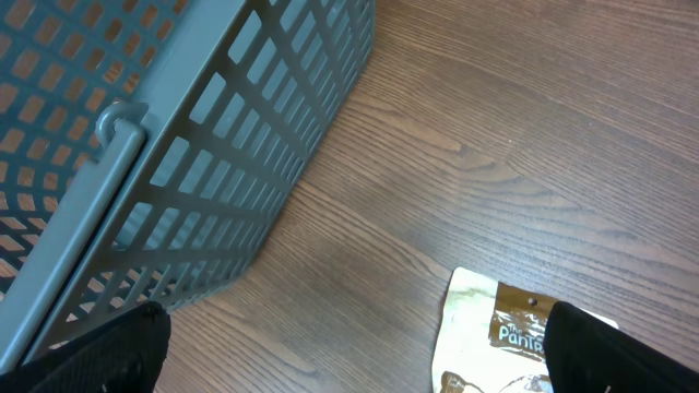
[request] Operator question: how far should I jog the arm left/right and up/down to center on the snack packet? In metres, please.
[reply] 0.126 metres to the right and 0.201 metres down in the gripper's frame.
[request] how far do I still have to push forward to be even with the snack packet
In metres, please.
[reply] The snack packet is 0.151 metres ahead.
